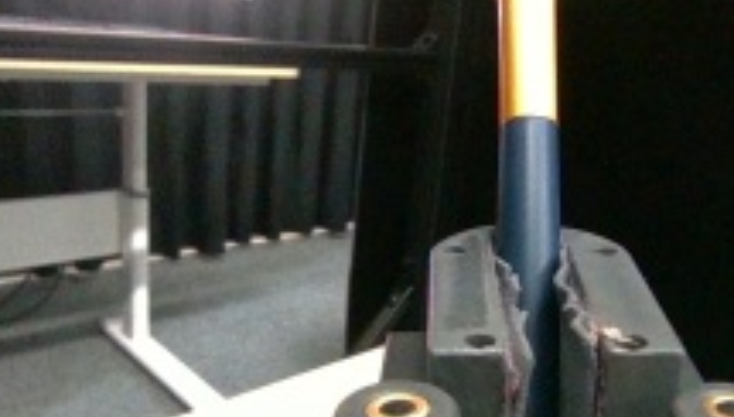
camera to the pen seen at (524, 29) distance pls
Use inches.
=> 4.3in
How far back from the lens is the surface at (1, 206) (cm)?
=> 162.6cm
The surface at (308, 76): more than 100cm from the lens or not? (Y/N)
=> Y
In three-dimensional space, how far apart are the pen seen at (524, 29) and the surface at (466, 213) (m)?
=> 1.458m
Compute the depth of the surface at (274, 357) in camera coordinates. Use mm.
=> 1904mm
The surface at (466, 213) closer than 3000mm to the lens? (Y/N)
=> Y
